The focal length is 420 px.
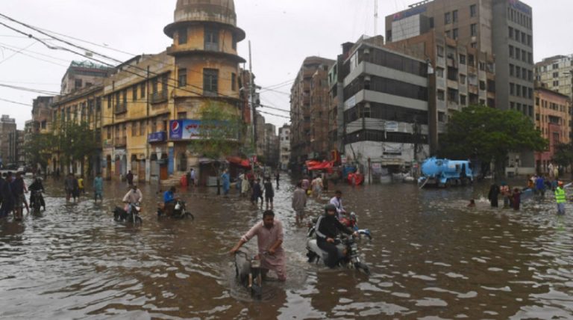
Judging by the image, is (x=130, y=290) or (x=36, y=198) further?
(x=36, y=198)

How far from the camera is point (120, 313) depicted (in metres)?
5.86

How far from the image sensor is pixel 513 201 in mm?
19250

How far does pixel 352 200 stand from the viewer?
2511 cm

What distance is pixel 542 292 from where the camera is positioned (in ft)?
22.2

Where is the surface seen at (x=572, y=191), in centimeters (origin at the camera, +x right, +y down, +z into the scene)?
(2214, 240, 3234)

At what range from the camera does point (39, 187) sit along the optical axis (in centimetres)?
1839

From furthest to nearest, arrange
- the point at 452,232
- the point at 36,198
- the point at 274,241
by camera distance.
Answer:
the point at 36,198 > the point at 452,232 > the point at 274,241

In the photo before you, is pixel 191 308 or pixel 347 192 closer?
pixel 191 308

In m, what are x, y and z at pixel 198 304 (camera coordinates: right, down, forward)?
(-1.31, 2.16, 6.26)

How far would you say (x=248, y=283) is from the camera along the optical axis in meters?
6.91

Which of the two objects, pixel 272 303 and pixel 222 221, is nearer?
pixel 272 303

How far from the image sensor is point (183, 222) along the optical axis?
49.6 ft

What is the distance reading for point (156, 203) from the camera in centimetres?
2217

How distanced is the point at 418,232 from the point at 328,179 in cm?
3954

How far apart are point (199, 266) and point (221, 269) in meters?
0.54

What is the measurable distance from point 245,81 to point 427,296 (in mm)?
57086

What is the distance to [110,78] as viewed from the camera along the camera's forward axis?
53.0 metres

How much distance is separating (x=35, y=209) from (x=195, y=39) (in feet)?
85.3

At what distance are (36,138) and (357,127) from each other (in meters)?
50.4

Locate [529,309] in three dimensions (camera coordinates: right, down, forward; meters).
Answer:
(3.47, 2.14, 5.98)

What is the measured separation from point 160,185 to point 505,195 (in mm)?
29290

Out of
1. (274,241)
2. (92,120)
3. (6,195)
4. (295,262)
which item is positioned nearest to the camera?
(274,241)
